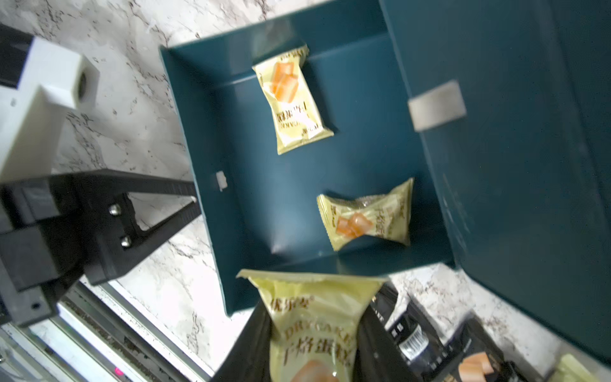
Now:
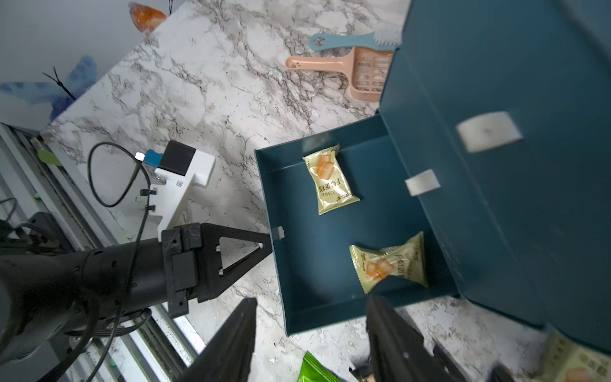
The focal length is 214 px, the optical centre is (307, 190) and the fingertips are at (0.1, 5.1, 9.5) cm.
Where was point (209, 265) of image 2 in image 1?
[100, 236]
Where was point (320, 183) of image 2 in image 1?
[279, 109]
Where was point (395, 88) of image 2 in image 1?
out of view
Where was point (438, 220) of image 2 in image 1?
[447, 168]
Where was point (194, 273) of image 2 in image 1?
[52, 259]
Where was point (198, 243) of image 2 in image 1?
[52, 210]
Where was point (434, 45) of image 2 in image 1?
out of view
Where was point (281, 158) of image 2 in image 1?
[221, 67]
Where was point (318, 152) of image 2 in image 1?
[275, 57]
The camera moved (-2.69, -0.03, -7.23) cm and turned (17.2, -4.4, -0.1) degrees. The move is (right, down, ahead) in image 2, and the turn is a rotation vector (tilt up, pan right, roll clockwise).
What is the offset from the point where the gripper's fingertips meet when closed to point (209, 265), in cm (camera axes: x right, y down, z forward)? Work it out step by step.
In image 1: (100, 236)
Lens distortion: small
With the camera's turn undone = (100, 236) rotated by (-17.2, 4.4, 0.1) degrees = (109, 303)
Shift in x = 109 - 209 = -100 px
Pixels from centre = 109 - 307 = -198 px
Depth = (focal length × move right - pixels from centre × move ahead) / shift = (214 × (-2.69) - (-198) × (-7.23)) / (-100) = (-575.66 - 1431.54) / (-100) = -2007.2 / (-100) = 20.1 cm
Right of the camera ≈ -9.2 cm
Down from the camera ≈ 6.6 cm
Offset = (right, down, depth) - fingertips = (-9.2, 6.6, 20.1) - (0.1, 5.1, 9.5) = (-9.3, 1.5, 10.6) cm
Would the fingertips close on that exact spot? no
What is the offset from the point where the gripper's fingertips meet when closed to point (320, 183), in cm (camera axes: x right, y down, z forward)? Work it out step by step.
In image 1: (279, 109)
Lens distortion: small
With the camera's turn undone = (279, 109) rotated by (-17.2, 4.4, 0.1) degrees = (297, 177)
Shift in x = 297 - 320 = -23 px
Pixels from centre = 297 - 307 = -10 px
Depth = (focal length × move right - pixels from centre × move ahead) / shift = (214 × (-2.69) - (-10) × (-7.23)) / (-23) = (-575.66 - 72.3) / (-23) = -647.96 / (-23) = 28.2 cm
Right of the camera ≈ 1.8 cm
Down from the camera ≈ -0.8 cm
Offset = (right, down, depth) - fingertips = (1.8, -0.8, 28.2) - (0.1, 5.1, 9.5) = (1.7, -5.9, 18.7) cm
Would the fingertips close on that exact spot? no
